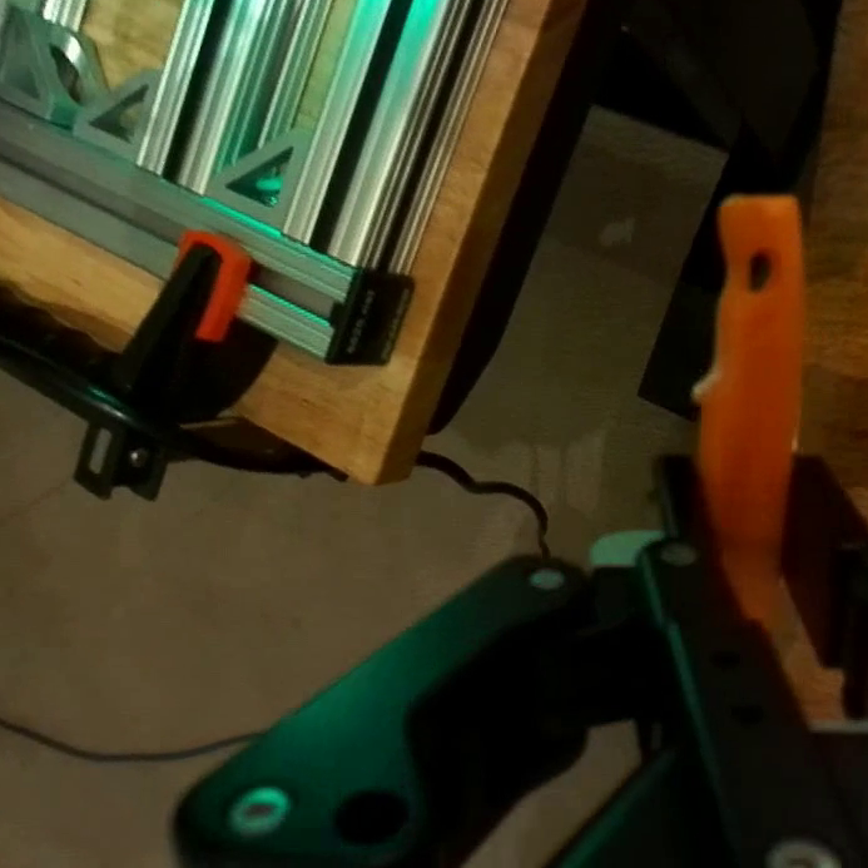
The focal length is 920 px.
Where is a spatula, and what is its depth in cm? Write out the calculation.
Pixel: (759, 372)
Edge pixels: (699, 410), (801, 414)
Apparent size = sqrt((801 - 699)**2 + (414 - 410)**2) = 102 px
True size ~ 1.7 cm
Distance = focal length * true size / apparent size = 920 * 1.7 / 102 = 15.3 cm
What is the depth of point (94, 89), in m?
0.388
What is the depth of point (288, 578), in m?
1.334
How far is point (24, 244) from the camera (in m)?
0.418
